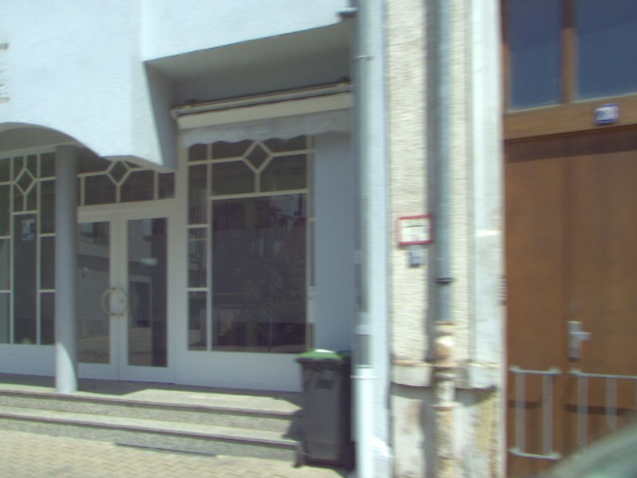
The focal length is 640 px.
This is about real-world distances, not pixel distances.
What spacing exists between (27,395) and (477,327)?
481 centimetres

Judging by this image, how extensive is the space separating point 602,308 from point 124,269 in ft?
17.1

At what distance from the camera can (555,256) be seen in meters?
4.71

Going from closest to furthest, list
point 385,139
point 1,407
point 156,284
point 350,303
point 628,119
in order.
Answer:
point 628,119 < point 385,139 < point 350,303 < point 1,407 < point 156,284

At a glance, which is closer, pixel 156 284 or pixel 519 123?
pixel 519 123

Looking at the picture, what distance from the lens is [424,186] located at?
490 cm

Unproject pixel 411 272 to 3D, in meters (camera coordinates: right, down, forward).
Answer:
(0.66, 0.25, 4.88)

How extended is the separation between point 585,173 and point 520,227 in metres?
0.52

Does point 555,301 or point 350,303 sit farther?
point 350,303

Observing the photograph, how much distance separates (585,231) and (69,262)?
4.89 metres

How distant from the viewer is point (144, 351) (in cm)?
1115

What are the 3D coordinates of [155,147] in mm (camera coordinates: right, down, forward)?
(-1502, -814, 5829)

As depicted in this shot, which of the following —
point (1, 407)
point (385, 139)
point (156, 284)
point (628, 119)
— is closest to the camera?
point (628, 119)

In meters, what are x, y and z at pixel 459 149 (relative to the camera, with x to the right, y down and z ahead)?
(0.97, -0.60, 4.84)

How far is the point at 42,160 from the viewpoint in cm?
813

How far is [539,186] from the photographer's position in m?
4.78

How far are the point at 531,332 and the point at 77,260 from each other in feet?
14.9

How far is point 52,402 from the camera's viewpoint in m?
6.47

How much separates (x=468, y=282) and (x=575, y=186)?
93 cm

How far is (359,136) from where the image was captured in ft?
16.2

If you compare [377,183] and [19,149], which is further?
[19,149]

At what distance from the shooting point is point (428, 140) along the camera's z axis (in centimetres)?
492

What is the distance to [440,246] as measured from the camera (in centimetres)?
466
